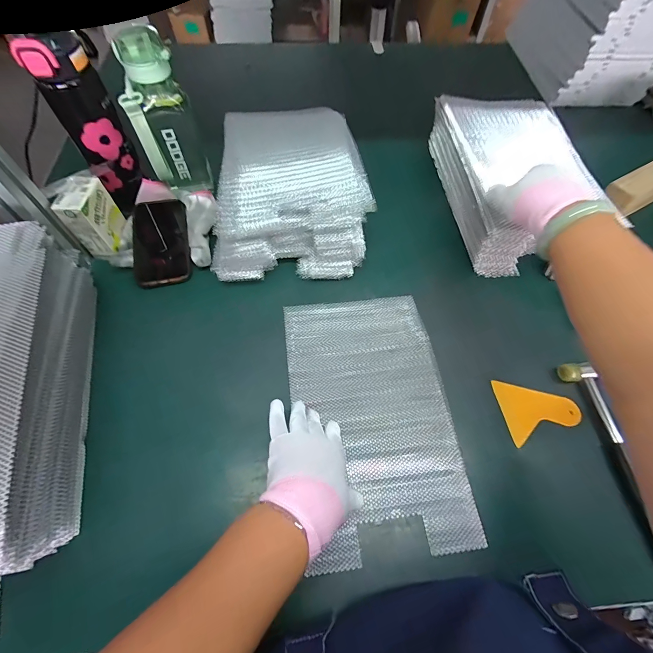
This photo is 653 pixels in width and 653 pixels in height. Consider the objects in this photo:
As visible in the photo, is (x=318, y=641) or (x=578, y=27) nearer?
(x=318, y=641)

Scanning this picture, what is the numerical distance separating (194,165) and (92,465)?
46.5cm

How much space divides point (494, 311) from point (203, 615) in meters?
0.494

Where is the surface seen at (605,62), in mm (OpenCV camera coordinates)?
(579, -546, 693)

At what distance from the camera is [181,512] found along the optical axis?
1.337ft

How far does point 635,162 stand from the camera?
0.742 m

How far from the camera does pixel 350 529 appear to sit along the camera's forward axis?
1.206 ft

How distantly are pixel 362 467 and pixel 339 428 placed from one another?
0.053 meters

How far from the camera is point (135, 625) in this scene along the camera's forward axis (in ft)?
0.797

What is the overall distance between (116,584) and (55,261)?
0.387 metres

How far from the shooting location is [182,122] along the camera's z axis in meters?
0.510

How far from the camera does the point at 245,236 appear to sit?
18.59 inches

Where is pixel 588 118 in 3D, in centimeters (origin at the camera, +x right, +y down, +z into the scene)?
(59.4, -47.2, 76.0)

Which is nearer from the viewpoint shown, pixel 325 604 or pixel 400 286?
pixel 325 604

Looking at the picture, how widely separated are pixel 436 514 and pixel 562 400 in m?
0.225

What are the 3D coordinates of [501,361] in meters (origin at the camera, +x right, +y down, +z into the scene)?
(0.264, 0.052, 0.504)

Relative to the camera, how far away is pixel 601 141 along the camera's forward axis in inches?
29.89

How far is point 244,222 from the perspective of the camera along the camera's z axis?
0.474 meters

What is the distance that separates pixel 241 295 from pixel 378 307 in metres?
0.219

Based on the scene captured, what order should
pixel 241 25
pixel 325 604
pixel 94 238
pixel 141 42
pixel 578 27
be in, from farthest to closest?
pixel 241 25 → pixel 578 27 → pixel 94 238 → pixel 141 42 → pixel 325 604

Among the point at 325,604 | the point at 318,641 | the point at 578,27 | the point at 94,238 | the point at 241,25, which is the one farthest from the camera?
the point at 241,25

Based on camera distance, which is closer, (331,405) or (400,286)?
(331,405)

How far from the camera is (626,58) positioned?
690 millimetres
